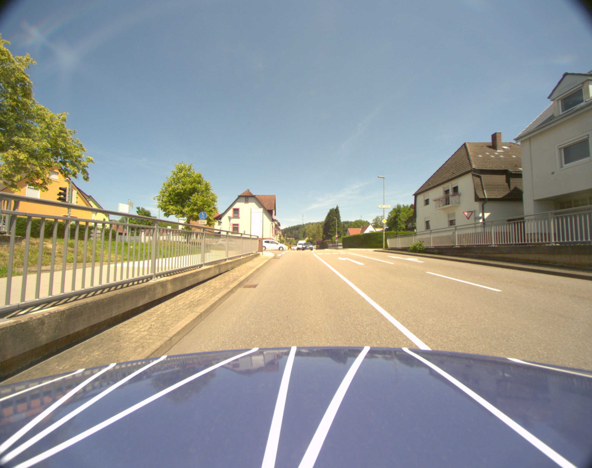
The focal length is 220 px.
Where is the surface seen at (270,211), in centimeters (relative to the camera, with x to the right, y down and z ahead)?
(-485, -416, 4077)

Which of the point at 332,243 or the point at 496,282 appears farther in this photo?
the point at 332,243

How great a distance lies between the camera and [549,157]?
44.9ft

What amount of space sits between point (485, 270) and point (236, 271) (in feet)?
35.2

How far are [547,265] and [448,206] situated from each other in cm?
1387

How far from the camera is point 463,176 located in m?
20.1

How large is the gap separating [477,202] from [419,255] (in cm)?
826

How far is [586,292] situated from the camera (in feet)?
18.7

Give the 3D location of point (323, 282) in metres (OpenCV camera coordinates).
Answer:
(0.99, 1.75, 7.82)

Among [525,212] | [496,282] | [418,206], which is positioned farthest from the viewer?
[418,206]

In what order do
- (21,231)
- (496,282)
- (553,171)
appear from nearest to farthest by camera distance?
(21,231), (496,282), (553,171)

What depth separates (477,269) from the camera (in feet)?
31.6

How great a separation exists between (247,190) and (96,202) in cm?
3592

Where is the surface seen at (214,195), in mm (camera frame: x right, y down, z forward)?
(-8390, -3877, 22175)

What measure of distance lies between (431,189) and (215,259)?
25116 mm

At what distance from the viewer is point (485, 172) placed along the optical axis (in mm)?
18746

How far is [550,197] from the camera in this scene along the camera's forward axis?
13596 millimetres

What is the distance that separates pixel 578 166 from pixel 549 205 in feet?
10.2

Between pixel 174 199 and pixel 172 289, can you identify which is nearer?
pixel 172 289

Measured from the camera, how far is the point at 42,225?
779 inches

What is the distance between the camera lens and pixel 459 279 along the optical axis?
25.0 ft

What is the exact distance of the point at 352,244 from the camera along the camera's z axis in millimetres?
42497

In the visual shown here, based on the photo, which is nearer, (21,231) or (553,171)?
(21,231)
